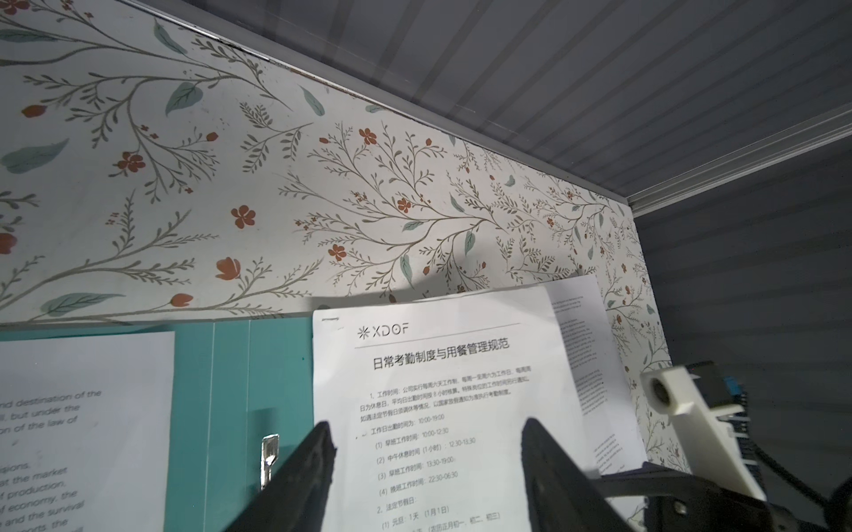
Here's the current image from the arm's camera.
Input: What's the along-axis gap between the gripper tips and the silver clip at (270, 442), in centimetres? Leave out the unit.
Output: 6.8
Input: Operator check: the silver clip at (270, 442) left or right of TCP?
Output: left
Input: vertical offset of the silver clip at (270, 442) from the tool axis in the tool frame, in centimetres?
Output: 9.8 down
